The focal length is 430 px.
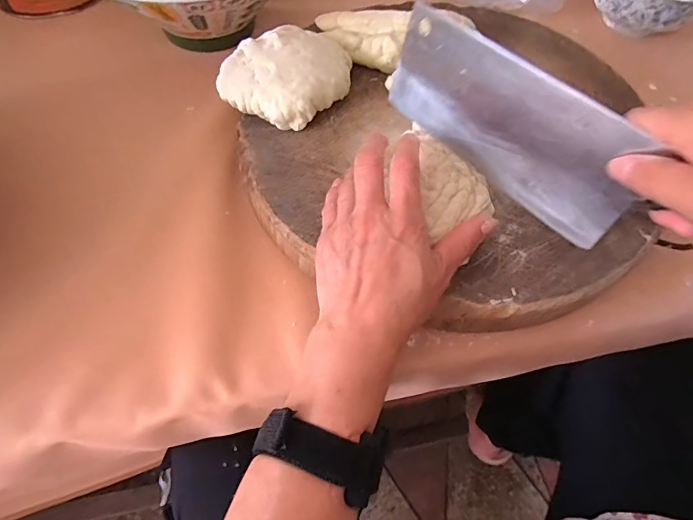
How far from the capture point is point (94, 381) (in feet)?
0.971

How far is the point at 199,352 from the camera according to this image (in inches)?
11.76

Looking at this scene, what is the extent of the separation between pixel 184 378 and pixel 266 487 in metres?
0.112

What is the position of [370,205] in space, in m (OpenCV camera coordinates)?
(0.015, -0.033, 0.267)

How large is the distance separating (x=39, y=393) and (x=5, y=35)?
1.360 feet

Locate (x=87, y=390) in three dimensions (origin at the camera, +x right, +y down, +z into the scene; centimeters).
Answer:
(-17.5, 8.8, 29.2)

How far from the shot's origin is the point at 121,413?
0.931 ft

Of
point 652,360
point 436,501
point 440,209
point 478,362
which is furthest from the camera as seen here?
point 436,501

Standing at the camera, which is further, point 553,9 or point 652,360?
point 553,9

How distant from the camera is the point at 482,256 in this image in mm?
305

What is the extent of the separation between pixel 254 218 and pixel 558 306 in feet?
0.779

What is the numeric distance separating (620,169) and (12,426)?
39.5 cm

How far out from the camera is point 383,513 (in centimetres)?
88.3

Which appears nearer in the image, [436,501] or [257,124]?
[257,124]

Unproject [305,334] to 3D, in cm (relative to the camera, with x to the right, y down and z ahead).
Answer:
(-2.9, 5.4, 31.0)

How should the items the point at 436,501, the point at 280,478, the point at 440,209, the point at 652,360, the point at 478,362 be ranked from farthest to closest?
1. the point at 436,501
2. the point at 652,360
3. the point at 478,362
4. the point at 440,209
5. the point at 280,478

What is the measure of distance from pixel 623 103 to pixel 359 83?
0.798ft

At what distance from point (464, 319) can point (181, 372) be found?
0.195 metres

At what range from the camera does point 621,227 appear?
12.45 inches

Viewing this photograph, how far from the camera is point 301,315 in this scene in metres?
0.316

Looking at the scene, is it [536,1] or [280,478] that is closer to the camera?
[280,478]

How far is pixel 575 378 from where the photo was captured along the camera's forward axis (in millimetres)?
495

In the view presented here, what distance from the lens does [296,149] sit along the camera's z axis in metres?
0.350
